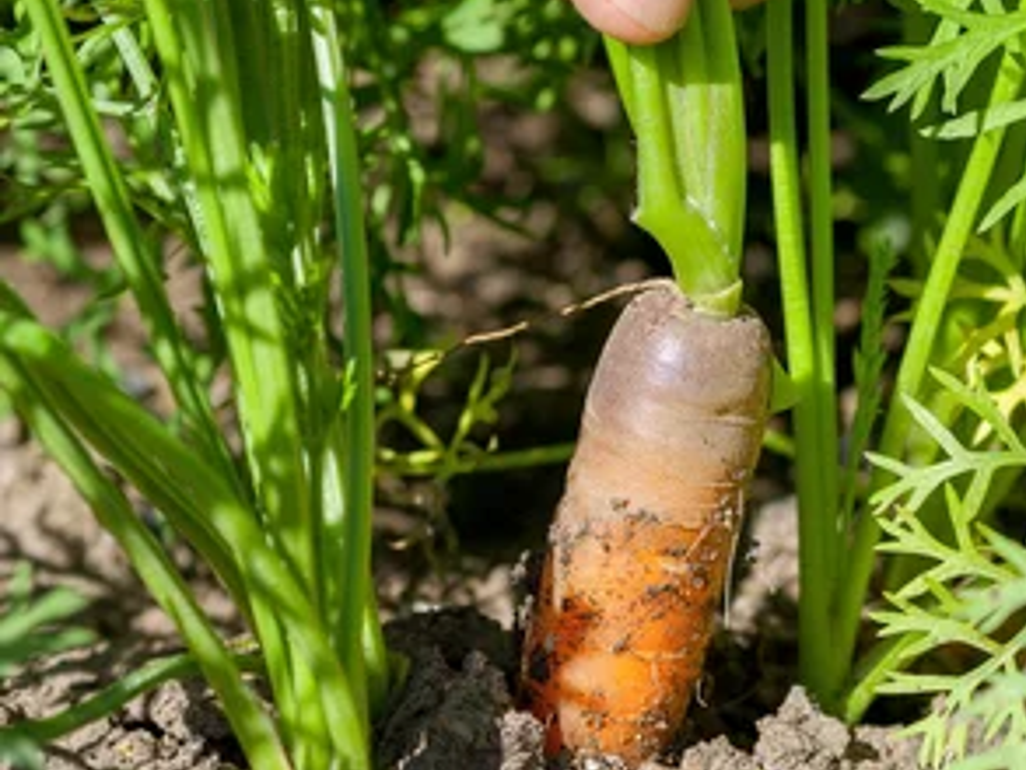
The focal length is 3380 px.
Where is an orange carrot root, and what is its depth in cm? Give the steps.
Location: (646, 526)
Endpoints: (590, 750), (698, 309)
Size in the image = sqrt((698 - 590)**2 + (750 - 309)**2) = 454 px
Physical size ~ 7.8 cm
Distance from the camera = focal length * physical size / size in the image = 3380 * 7.8 / 454 = 58.1 cm
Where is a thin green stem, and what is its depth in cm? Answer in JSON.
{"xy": [800, 365], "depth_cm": 58.4}
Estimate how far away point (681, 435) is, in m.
0.568
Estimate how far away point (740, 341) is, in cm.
56.5
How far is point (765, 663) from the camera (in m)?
0.635
